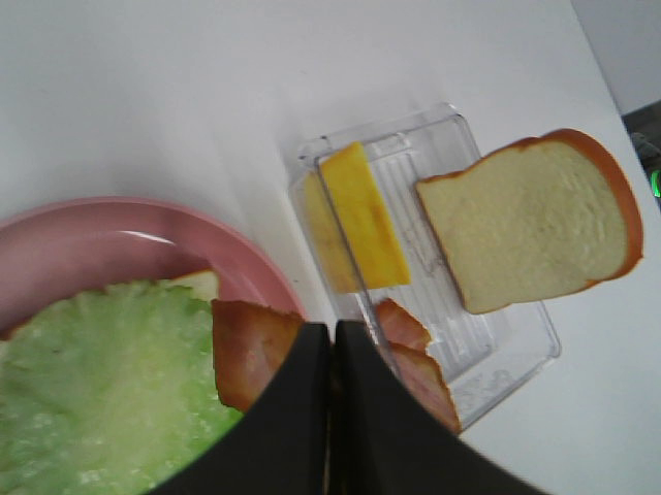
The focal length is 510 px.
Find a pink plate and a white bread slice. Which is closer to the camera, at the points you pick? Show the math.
Pink plate: at (65, 248), depth ≈ 26.5 cm
White bread slice: at (538, 222), depth ≈ 31.9 cm
Depths: 26.5 < 31.9
Closer: pink plate
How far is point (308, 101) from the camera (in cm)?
36.9
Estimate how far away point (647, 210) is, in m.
0.546
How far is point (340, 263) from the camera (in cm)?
30.9
